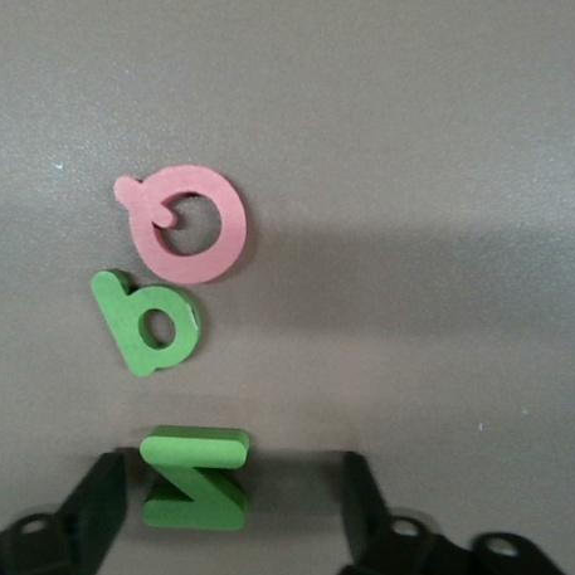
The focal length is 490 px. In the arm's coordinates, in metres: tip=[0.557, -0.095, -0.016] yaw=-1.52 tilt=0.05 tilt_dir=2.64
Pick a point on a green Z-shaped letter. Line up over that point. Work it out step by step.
Green Z-shaped letter: at (194, 478)
Spot straight below the gripper: (232, 491)
Gap right in the picture ~ -0.010 m
Gap up in the picture ~ 0.013 m
Picture right, in the arm's axes = (cos(yaw), sin(yaw)) = (cos(-1.52), sin(-1.52)) = (0.051, -0.999)
Picture up, in the arm's axes = (-sin(yaw), cos(yaw)) = (0.999, 0.051)
Move = gap right * picture right + gap up * picture up = -0.010 * (0.051, -0.999) + 0.013 * (0.999, 0.051) = (0.012, 0.011) m
Target = tip + move = (0.557, -0.095) + (0.012, 0.011) = (0.569, -0.084) m
Distance to move = sqrt(0.012**2 + 0.011**2) = 0.016 m
Already lined up (within 0.02 m)? 0.016 < 0.02, so yes
